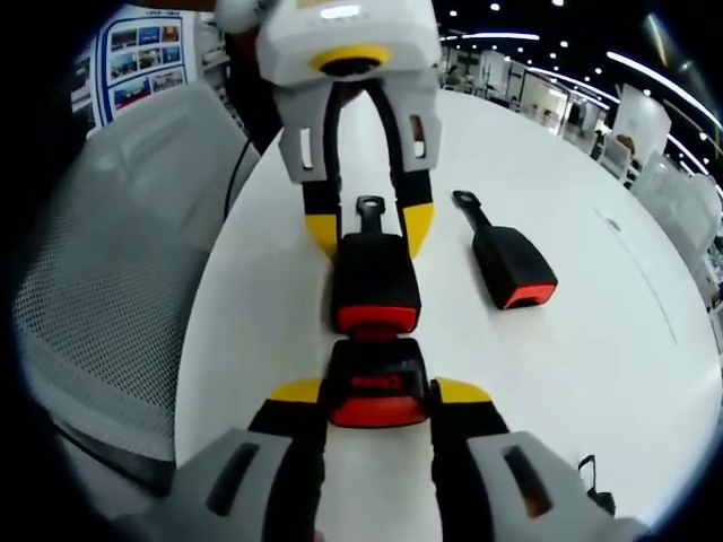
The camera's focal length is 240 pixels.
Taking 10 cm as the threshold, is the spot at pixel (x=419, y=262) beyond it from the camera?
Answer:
Yes
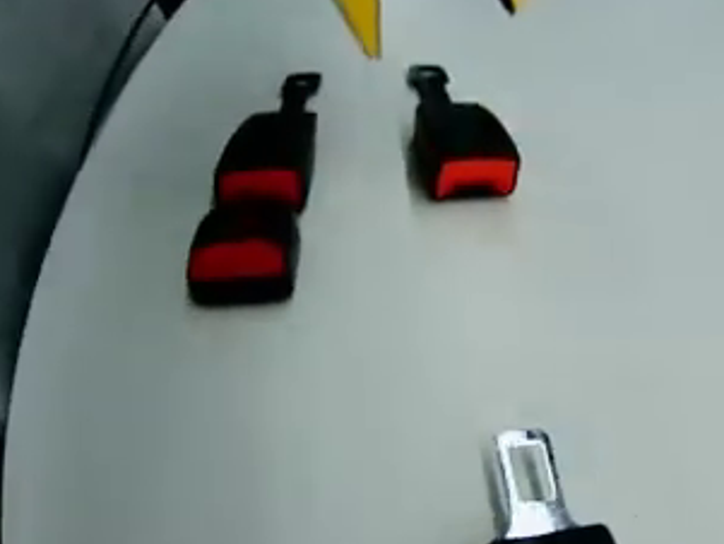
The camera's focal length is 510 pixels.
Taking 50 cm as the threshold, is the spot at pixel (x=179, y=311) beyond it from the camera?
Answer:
No
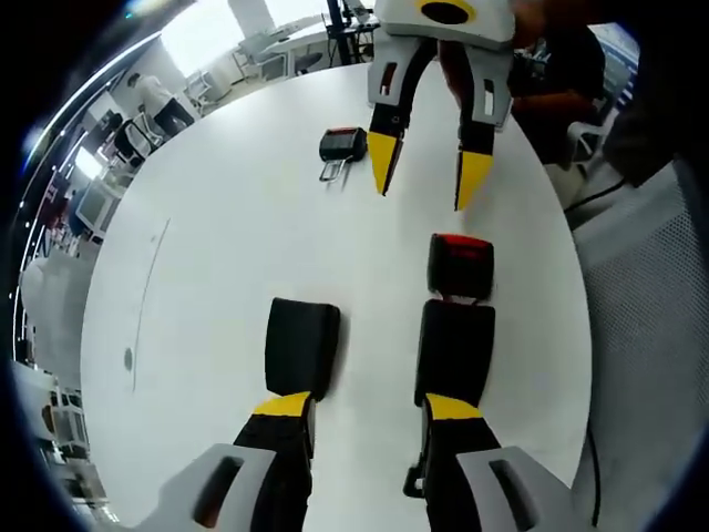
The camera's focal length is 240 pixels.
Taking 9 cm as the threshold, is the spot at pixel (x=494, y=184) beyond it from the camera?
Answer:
Yes
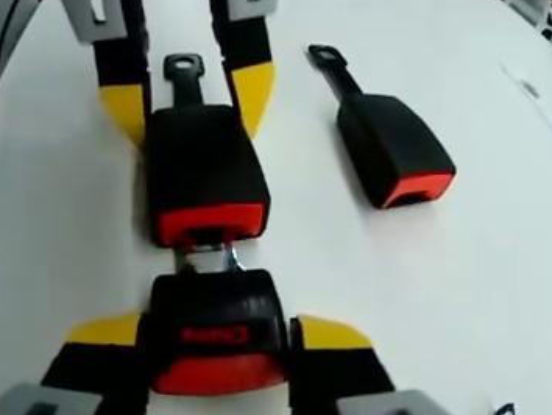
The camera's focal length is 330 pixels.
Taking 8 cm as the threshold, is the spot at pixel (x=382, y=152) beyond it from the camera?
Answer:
Yes
